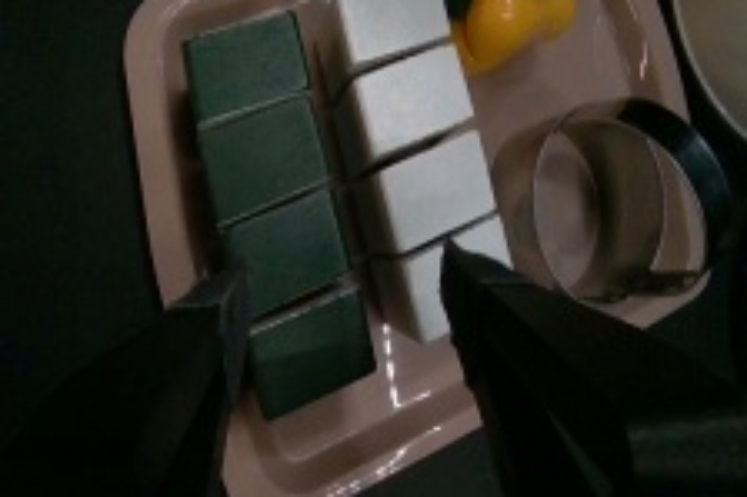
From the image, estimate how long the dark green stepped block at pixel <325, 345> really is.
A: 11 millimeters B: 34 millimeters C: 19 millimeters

B

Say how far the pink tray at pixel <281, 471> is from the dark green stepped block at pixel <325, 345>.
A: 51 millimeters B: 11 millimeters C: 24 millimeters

A

